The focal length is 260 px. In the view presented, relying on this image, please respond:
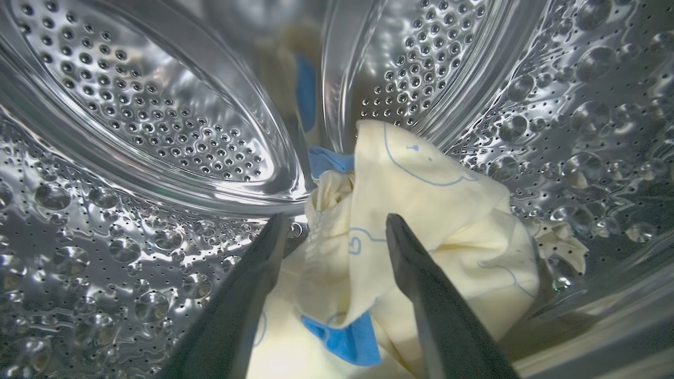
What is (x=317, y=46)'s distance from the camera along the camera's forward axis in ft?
0.806

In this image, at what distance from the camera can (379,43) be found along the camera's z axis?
0.252 meters

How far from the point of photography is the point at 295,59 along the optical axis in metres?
0.247

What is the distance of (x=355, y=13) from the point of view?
0.779 feet

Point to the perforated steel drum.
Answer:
[157,106]
